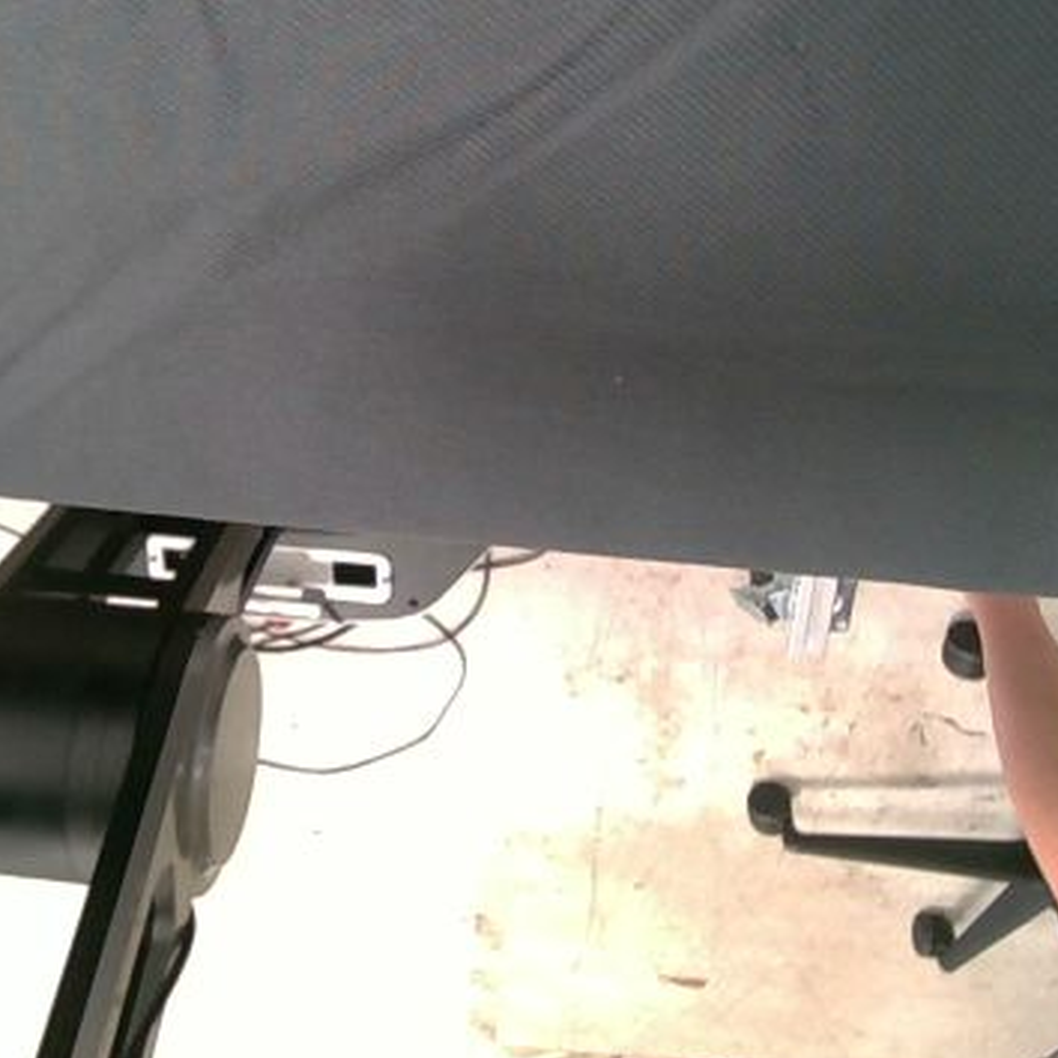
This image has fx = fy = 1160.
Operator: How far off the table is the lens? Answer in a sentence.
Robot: It's 14.8 cm up.
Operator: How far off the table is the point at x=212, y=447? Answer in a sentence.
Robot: Its height is 0.0 cm.
